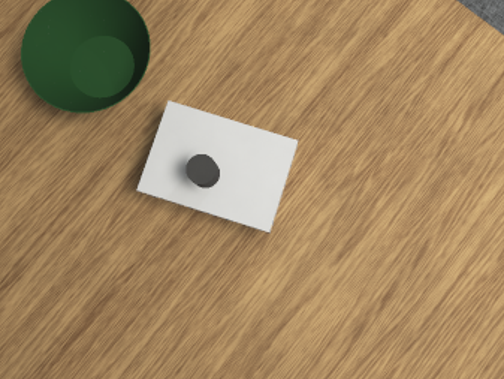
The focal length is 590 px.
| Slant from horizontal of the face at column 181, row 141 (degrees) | 0 |
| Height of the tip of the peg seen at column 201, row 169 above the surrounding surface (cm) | 4.2 |
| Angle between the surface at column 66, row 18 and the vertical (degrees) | 28 |
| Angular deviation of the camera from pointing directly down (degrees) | 6 |
